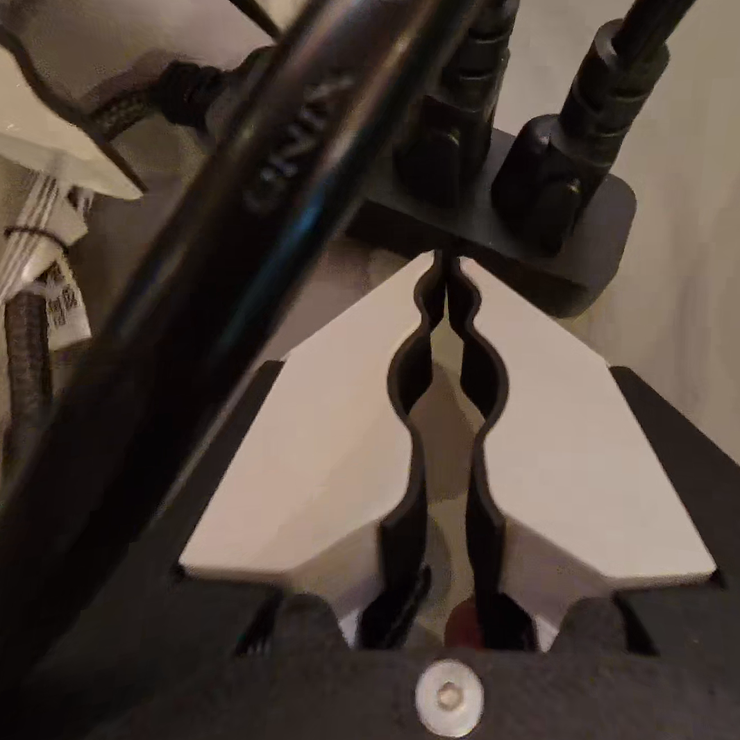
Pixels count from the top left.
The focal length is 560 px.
**Question:** At what distance from the camera does the spot at (475, 423) appear? Roughly is fine. Answer in a sentence.
**Answer:** The scene depth at the spot at (475, 423) is 16 centimeters.

**Question:** The spot at (554, 53) is how far from the camera? Roughly is fine. Answer in a sentence.
**Answer:** As far as I can tell, the spot at (554, 53) is 17 centimeters from the camera.

**Question:** Camera distance of the spot at (657, 280)? Roughly is fine. Answer in a sentence.
**Answer:** The spot at (657, 280) has a depth from the camera of 16 centimeters.

**Question:** If you measured straight from the spot at (604, 495) to the spot at (608, 324) with a ruler, what would you get? Roughly is fine. Answer in a sentence.
**Answer:** The spot at (604, 495) and the spot at (608, 324) are 10 centimeters apart.

